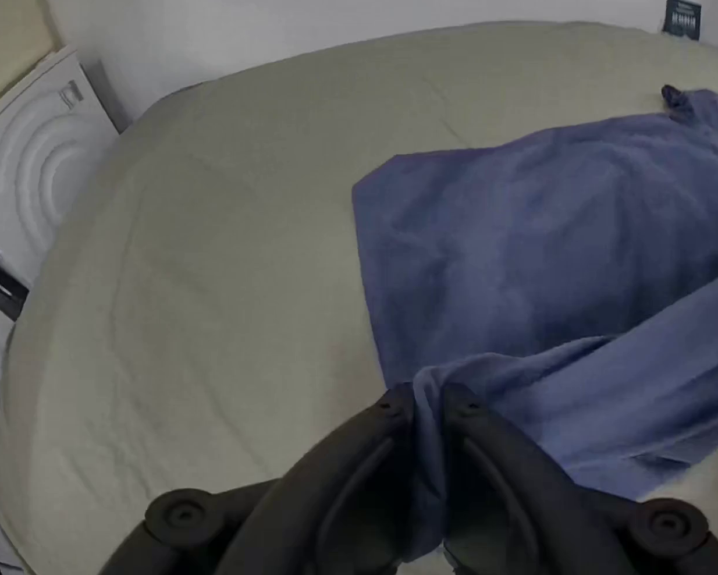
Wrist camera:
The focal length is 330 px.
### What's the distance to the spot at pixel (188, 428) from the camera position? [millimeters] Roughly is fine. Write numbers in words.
two hundred twenty-eight millimetres

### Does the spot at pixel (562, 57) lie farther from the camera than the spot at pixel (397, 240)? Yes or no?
yes

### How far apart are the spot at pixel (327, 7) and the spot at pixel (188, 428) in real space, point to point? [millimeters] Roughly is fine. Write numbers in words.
nine hundred fourteen millimetres

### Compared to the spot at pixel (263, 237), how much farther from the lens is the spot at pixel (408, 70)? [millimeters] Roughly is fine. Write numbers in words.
one hundred fifty-six millimetres

